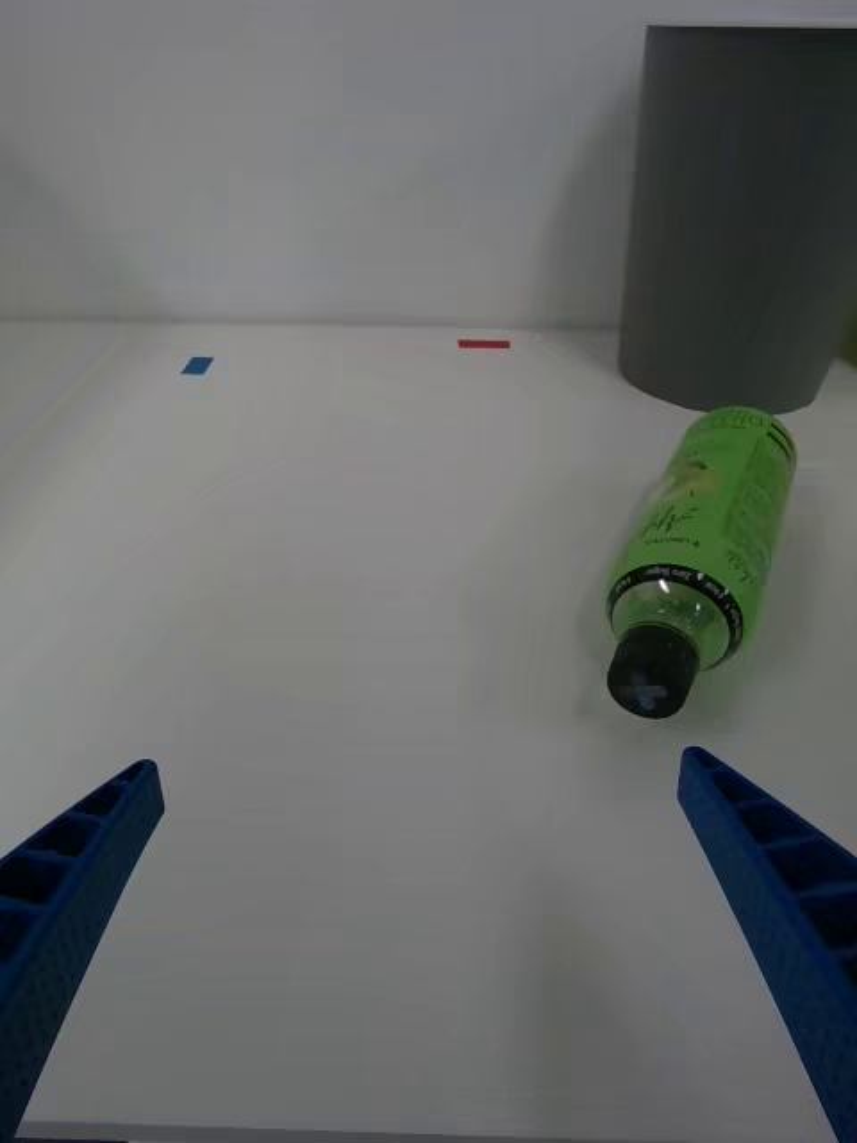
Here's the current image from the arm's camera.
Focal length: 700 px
Question: If the image were mistakenly rotated 180 degrees, which side of centre would the bottle at pixel (707,527) land on, left or right?
Answer: left

Question: If I push the gray bin at pixel (740,216) from its right side, will it move away from the centre or toward the centre of the photo?
Answer: toward the centre

Question: With col = 1 - int(2 * x / width), which index would the bottle at pixel (707,527) get, column 1 or column 0?
Answer: column 0

